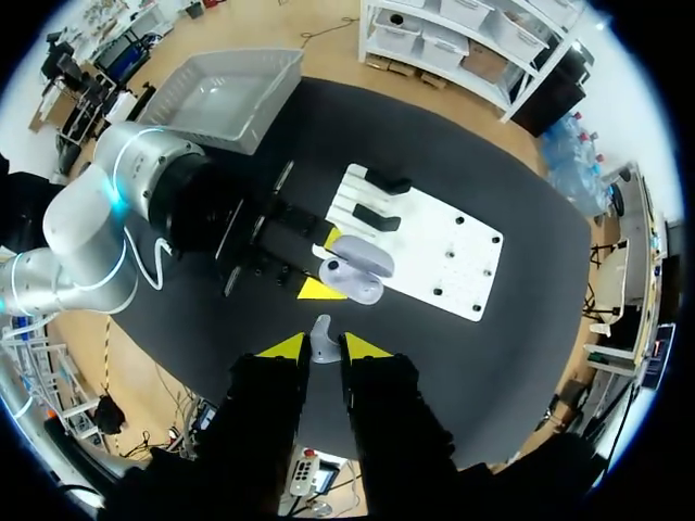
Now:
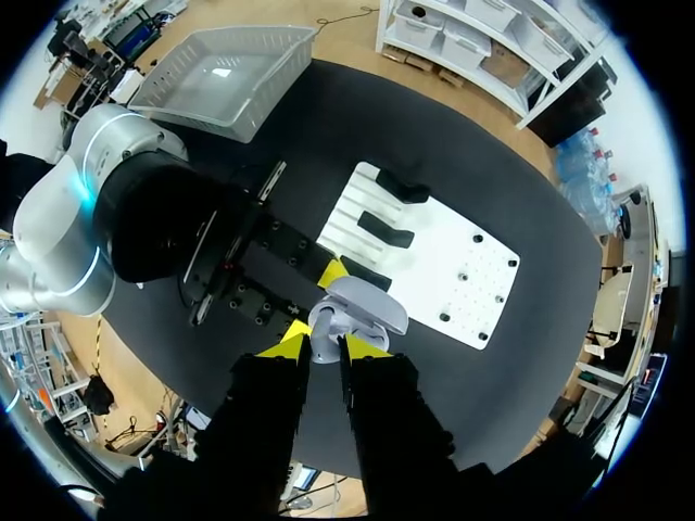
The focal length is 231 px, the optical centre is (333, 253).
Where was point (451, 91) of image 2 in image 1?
[433, 94]
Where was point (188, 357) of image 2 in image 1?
[204, 351]
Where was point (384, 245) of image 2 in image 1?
[377, 232]
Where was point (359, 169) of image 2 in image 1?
[351, 170]
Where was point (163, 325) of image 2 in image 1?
[179, 322]
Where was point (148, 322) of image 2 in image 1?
[164, 322]
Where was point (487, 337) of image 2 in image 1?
[480, 308]
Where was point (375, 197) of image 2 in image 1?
[365, 192]
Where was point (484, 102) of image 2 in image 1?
[467, 101]
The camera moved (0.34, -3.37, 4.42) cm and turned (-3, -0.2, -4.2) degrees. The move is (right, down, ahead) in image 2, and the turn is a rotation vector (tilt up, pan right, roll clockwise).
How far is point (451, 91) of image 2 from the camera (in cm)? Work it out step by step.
In image 1: (433, 94)
Lens distortion: too large to triangulate
Depth ≈ 109.1 cm
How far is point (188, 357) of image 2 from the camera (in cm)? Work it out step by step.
In image 1: (204, 351)
Lens distortion: too large to triangulate
Depth ≈ 28.9 cm
